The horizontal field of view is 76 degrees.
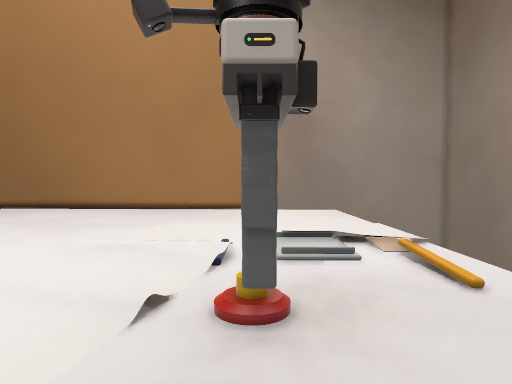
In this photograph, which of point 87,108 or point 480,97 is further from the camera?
point 480,97

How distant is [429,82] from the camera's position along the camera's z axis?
2292 millimetres

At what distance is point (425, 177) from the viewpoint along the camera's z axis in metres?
2.312

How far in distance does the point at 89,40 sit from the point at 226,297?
4.721ft

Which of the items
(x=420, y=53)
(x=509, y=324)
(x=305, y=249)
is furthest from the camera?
(x=420, y=53)

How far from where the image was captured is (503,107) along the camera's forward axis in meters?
1.775

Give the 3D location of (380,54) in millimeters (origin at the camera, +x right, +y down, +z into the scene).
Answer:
(862, -952, 2286)

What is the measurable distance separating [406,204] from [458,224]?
1.101 feet

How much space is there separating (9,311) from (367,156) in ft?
7.494

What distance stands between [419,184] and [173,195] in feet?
5.789

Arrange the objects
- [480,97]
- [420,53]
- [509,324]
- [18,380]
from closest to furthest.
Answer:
[18,380] < [509,324] < [480,97] < [420,53]

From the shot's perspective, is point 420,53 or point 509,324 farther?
point 420,53

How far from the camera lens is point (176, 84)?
1352 millimetres

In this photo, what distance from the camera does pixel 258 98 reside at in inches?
8.42

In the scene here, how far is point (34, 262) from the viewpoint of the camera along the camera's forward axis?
0.437 metres

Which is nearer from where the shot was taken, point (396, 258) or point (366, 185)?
point (396, 258)

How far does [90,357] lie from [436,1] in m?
2.845

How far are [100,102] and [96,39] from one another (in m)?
0.255

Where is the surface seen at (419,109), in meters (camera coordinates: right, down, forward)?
(1.137, -0.574, 2.298)

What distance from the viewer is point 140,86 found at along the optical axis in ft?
4.435

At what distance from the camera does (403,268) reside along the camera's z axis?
0.420 m

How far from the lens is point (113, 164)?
1.362 meters

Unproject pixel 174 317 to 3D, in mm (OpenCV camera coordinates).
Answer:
(-66, 101, 267)
